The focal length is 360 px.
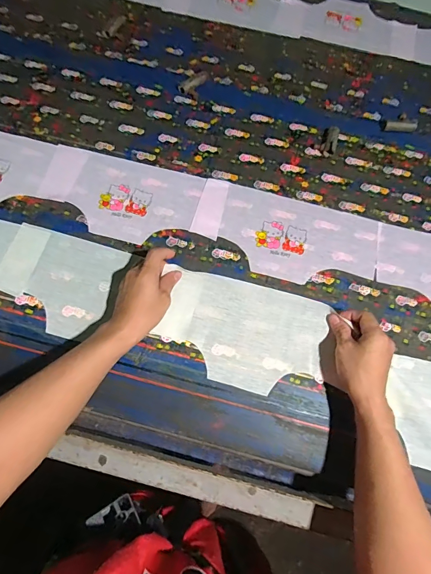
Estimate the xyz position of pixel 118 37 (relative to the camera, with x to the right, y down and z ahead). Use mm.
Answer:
(-206, -528, 756)

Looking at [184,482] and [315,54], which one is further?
[315,54]

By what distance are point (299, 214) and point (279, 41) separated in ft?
1.46

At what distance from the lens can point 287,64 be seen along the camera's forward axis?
0.76 m

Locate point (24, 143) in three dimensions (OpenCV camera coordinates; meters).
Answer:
(-0.343, -0.259, 0.642)

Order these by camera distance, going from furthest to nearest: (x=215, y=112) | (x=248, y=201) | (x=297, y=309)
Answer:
(x=215, y=112)
(x=248, y=201)
(x=297, y=309)

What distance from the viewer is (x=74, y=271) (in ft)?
1.79

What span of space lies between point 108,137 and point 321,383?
21.95 inches

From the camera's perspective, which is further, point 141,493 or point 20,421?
point 141,493

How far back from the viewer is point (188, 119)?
0.68 metres

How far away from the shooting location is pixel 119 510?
45.0 centimetres

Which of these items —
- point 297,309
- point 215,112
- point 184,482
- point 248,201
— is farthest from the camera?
point 215,112

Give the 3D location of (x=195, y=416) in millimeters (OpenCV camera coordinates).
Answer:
(-28, 177, 490)

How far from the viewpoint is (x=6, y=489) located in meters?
0.35

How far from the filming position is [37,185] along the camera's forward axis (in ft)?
1.98

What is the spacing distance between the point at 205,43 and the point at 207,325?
0.63 meters

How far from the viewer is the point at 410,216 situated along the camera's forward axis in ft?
2.07

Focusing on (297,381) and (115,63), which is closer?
(297,381)

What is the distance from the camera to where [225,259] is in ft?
1.89

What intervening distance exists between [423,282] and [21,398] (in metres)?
0.59

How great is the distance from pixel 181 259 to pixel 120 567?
0.39 meters

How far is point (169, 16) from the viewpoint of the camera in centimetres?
80.1

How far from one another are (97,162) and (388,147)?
1.783ft
